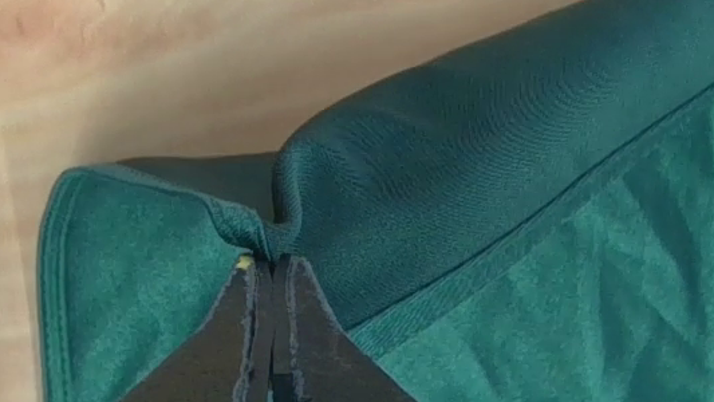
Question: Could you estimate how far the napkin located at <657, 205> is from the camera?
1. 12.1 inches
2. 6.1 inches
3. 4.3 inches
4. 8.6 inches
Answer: 1.

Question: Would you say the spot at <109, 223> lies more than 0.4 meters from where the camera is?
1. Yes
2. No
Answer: 2.

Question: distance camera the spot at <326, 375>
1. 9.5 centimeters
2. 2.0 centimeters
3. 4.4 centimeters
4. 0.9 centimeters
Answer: 1.

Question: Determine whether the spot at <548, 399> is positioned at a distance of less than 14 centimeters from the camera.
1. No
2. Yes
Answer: 1.

